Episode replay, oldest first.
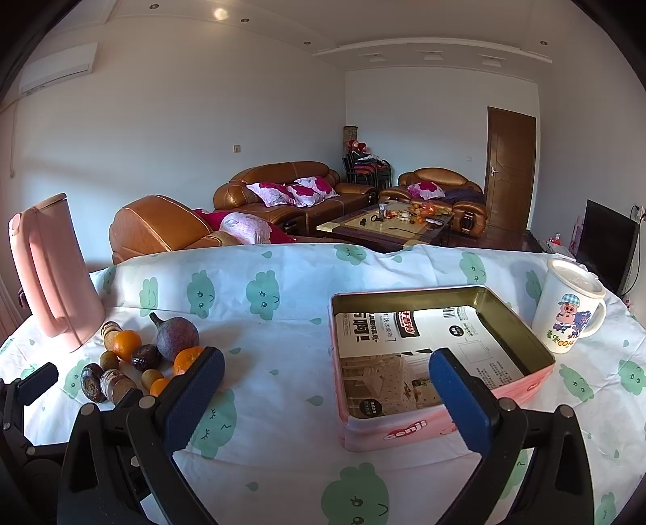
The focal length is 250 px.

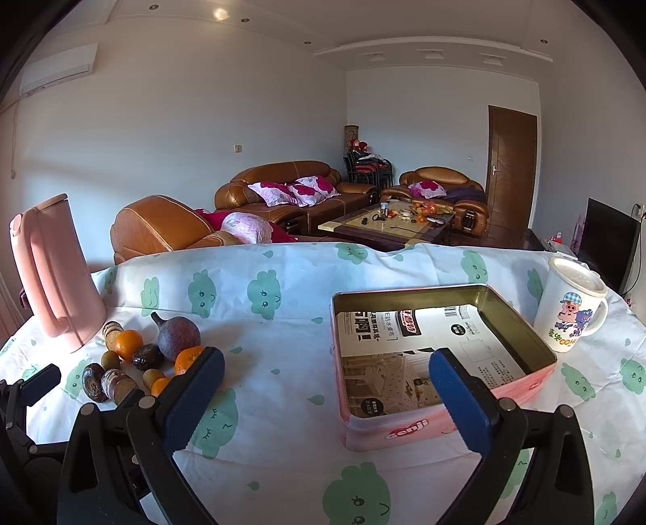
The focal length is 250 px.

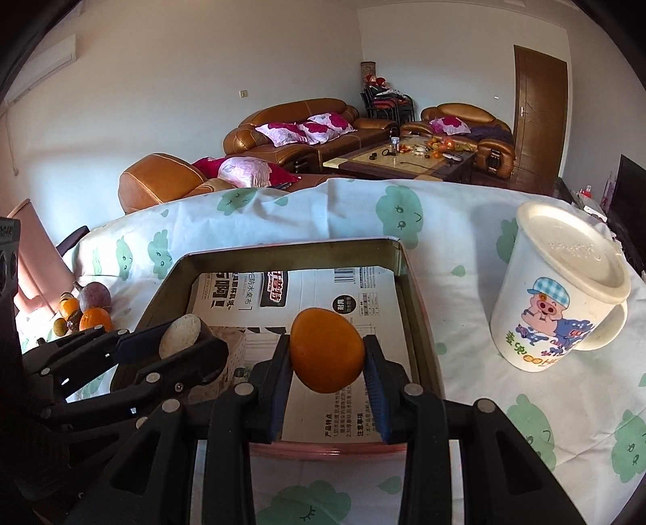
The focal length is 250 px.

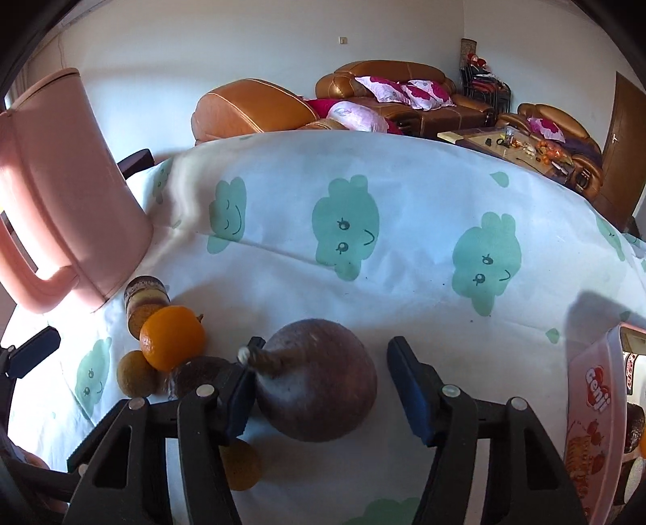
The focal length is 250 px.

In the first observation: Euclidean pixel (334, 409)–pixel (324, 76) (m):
4.6
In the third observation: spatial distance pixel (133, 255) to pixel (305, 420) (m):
0.3
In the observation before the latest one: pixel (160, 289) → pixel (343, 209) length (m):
0.2
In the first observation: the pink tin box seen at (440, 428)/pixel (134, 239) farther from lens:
pixel (134, 239)
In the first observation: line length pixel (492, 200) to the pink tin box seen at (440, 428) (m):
4.4
